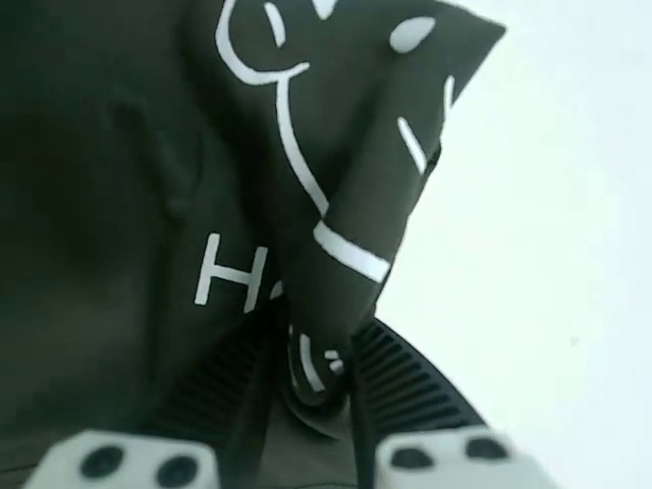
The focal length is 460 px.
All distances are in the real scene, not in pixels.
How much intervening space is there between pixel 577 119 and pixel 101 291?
16.4 centimetres

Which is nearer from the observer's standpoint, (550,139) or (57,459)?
(57,459)

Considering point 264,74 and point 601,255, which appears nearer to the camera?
point 264,74

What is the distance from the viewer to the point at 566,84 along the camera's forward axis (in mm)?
157

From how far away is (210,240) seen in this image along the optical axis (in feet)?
0.432

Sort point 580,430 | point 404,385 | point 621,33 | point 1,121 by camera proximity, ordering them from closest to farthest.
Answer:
1. point 404,385
2. point 1,121
3. point 621,33
4. point 580,430

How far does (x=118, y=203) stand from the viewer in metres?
0.128

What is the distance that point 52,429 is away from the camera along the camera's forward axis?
13.2cm

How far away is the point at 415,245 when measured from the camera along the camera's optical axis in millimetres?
163

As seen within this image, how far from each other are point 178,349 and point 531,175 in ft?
0.431

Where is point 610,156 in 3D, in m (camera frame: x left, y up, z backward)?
(-0.100, 0.032, -0.168)

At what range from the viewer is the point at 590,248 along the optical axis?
0.177 metres

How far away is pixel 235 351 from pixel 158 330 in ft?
0.131

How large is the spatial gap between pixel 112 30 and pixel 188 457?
10.9cm

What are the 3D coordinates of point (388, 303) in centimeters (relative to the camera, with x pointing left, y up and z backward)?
(-1.9, -2.1, -16.8)

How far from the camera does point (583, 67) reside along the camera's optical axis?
15.7cm

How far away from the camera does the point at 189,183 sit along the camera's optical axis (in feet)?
0.425

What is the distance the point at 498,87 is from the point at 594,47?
1.43 inches

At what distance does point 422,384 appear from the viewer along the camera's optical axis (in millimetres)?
97

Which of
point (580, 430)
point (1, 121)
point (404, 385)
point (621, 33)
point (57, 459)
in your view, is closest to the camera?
point (57, 459)

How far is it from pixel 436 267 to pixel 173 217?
92 millimetres

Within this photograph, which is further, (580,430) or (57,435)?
(580,430)

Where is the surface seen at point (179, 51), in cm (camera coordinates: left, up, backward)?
(4.2, 5.3, -12.6)
